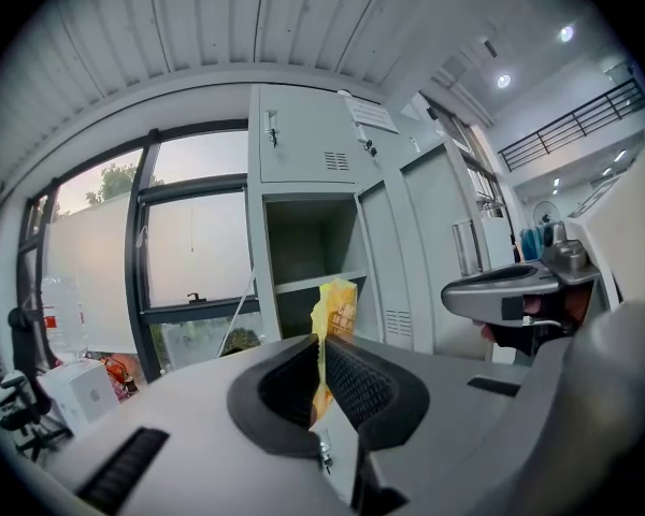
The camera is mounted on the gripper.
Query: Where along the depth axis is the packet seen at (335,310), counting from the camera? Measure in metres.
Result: 0.122 m
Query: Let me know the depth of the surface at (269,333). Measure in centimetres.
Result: 30.1 cm
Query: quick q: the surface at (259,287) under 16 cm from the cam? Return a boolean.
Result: false
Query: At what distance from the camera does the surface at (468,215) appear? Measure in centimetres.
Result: 21.0 cm
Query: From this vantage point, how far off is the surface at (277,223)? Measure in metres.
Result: 0.632 m
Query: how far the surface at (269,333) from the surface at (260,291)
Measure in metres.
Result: 0.087 m
